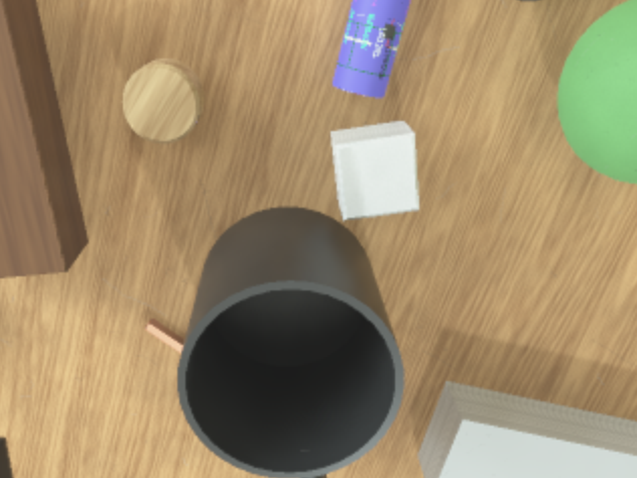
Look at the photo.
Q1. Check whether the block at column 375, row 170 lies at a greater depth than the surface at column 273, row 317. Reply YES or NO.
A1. NO

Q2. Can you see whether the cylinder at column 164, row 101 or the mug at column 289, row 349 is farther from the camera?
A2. the mug

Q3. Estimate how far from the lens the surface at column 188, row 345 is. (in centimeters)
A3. approximately 24.8 cm

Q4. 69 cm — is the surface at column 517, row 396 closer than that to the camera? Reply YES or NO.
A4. YES

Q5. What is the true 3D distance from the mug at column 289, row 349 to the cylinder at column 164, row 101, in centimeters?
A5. approximately 12.7 cm

